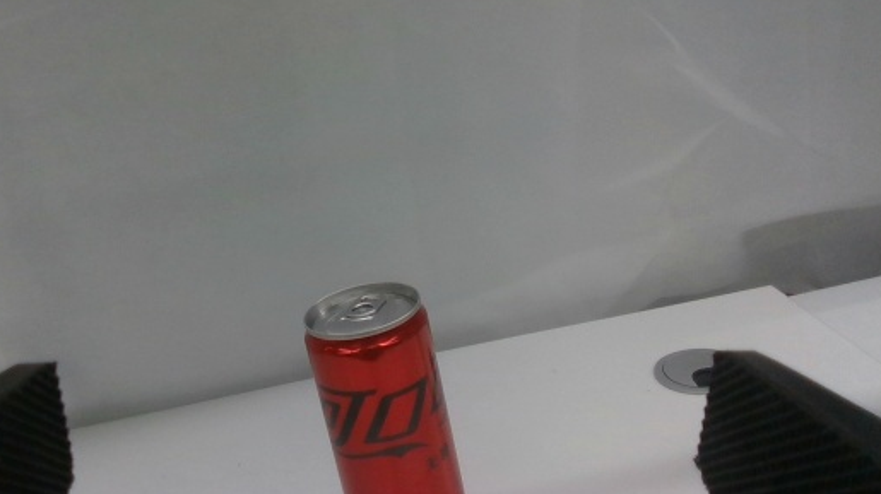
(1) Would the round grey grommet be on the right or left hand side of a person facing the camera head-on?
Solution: left
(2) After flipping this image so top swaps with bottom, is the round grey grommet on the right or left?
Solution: right
